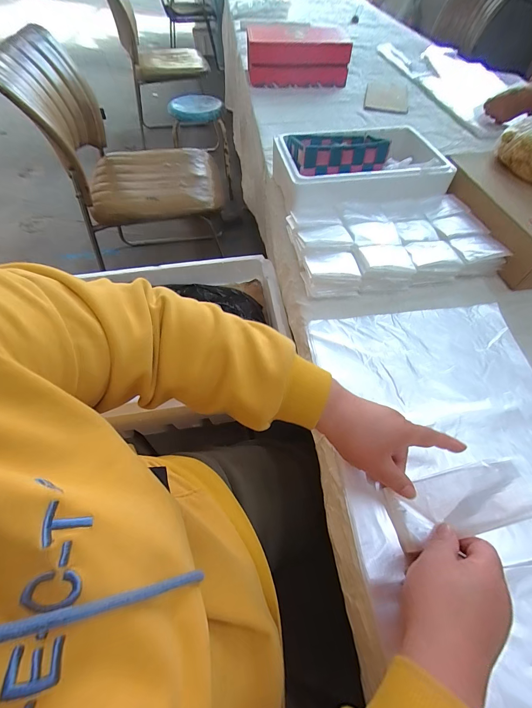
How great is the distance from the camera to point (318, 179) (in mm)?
554

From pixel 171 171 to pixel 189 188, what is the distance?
4.81 inches

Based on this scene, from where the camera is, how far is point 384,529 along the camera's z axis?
1.085 feet

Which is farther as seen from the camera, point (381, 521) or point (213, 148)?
point (213, 148)

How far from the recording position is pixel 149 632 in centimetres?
17.9

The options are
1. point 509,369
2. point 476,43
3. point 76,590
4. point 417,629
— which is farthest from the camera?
point 476,43

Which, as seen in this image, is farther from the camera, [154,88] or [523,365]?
[154,88]

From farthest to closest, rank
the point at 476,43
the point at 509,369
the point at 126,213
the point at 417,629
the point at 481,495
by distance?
1. the point at 476,43
2. the point at 126,213
3. the point at 509,369
4. the point at 481,495
5. the point at 417,629

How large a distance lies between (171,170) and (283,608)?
1216 millimetres

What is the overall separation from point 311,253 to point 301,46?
0.867m

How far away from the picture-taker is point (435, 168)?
55.3 cm

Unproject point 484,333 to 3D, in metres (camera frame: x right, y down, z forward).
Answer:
(0.327, -0.031, 0.461)

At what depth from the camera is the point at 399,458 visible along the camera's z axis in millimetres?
341

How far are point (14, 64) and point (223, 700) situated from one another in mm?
1300

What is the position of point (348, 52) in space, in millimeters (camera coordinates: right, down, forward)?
(246, -902, 923)

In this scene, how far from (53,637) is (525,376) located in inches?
21.47

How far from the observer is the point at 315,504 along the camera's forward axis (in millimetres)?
497

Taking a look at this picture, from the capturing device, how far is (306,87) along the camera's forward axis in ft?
3.296

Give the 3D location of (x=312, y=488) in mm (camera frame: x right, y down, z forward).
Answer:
(75, 220, 504)

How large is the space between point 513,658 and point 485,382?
287mm

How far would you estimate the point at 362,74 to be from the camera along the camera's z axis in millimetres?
1054

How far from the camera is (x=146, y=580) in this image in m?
0.180

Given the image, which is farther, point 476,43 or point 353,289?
point 476,43
